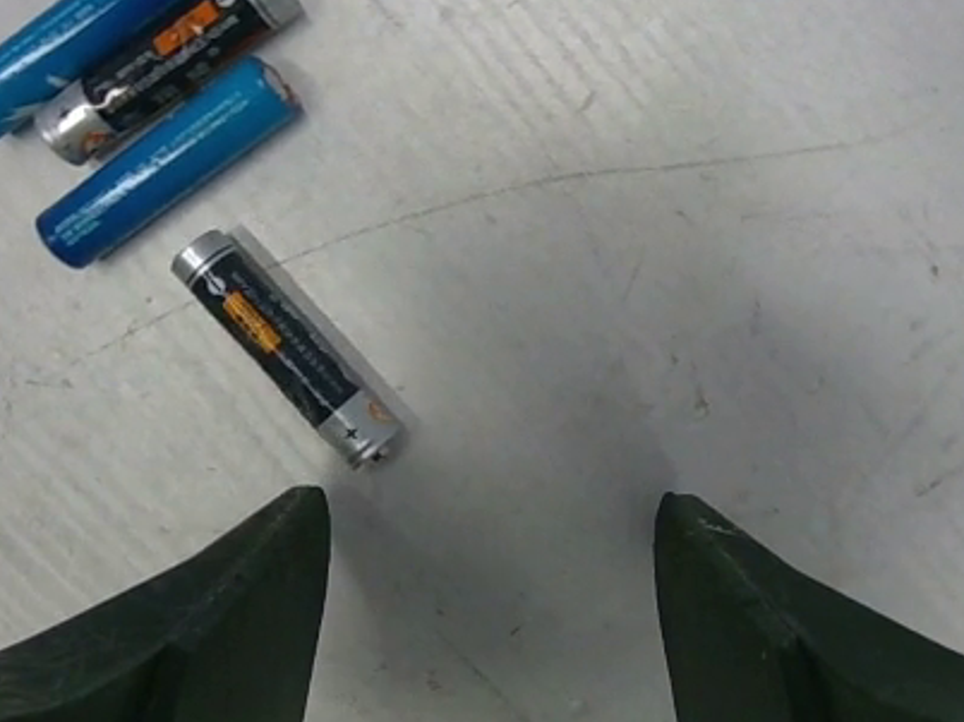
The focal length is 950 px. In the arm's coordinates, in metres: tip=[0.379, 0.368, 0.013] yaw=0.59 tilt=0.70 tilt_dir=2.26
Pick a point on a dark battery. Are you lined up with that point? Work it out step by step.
Dark battery: at (178, 53)
Going straight down, the gripper lands at: (489, 509)
Gap right in the picture ≈ -0.045 m
Gap up in the picture ≈ 0.070 m
Picture right, in the arm's axes = (cos(yaw), sin(yaw)) = (cos(0.59), sin(0.59)) = (0.831, 0.556)
Picture up, in the arm's axes = (-sin(yaw), cos(yaw)) = (-0.556, 0.831)
Move = gap right × picture right + gap up × picture up = -0.045 × (0.831, 0.556) + 0.070 × (-0.556, 0.831) = (-0.076, 0.033) m
Goal = tip + move = (0.379, 0.368) + (-0.076, 0.033) = (0.303, 0.401) m
Distance to move = √((-0.076)² + 0.033²) = 0.083 m
Lined up (within 0.02 m)? 0.083 ≥ 0.02, so no
